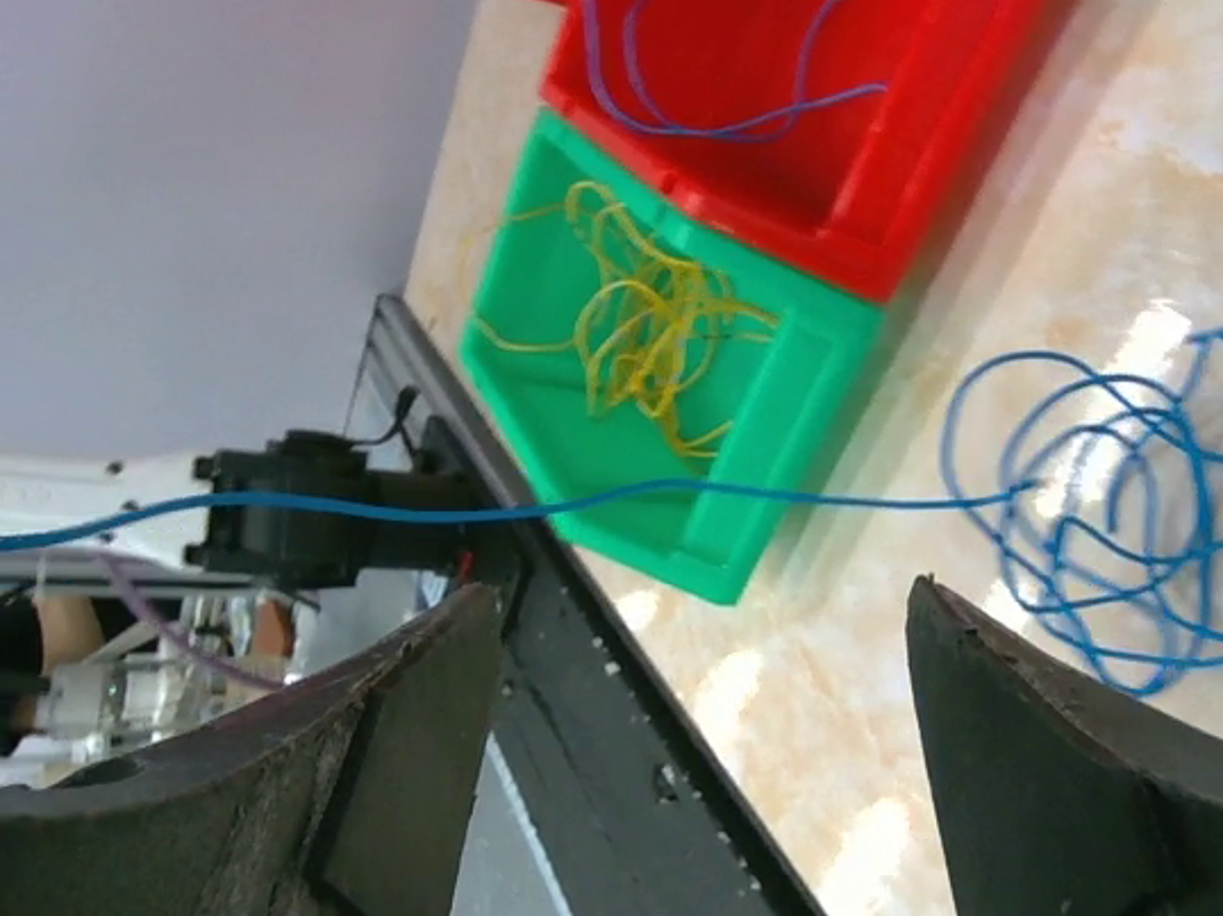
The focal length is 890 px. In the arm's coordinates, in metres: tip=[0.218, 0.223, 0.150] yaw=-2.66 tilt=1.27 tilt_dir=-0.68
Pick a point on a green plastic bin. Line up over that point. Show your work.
Green plastic bin: at (780, 389)
Where the gripper would land: (1123, 625)
Offset right in the image ≈ -0.087 m
Offset up in the image ≈ 0.077 m
Image right, in the arm's axes = (cos(yaw), sin(yaw)) = (cos(-2.66), sin(-2.66)) = (-0.886, -0.463)
Image up, in the arm's axes = (-sin(yaw), cos(yaw)) = (0.463, -0.886)
Move = offset right * image right + offset up * image up = -0.087 * (-0.886, -0.463) + 0.077 * (0.463, -0.886) = (0.113, -0.028) m
Target = tip + move = (0.218, 0.223) + (0.113, -0.028) = (0.331, 0.195) m
Length of the move = sqrt(0.113^2 + (-0.028)^2) = 0.116 m
Lined up before the move (within 0.02 m)? 0.116 >= 0.02, so no
